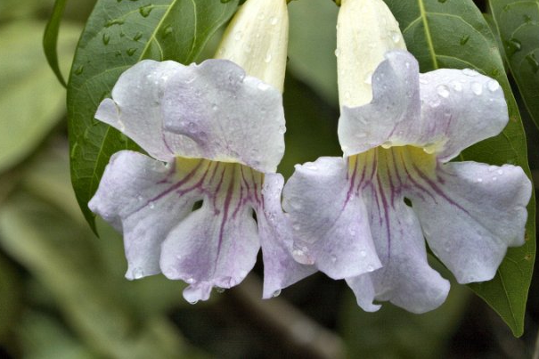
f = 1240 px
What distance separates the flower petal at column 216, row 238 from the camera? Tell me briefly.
Approximately 312 mm.
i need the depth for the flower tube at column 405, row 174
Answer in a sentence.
The flower tube at column 405, row 174 sits about 317 mm away.
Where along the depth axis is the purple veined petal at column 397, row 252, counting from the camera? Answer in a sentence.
Its depth is about 303 mm.
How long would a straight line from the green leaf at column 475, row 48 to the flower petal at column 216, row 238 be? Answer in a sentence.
I get 82 mm.
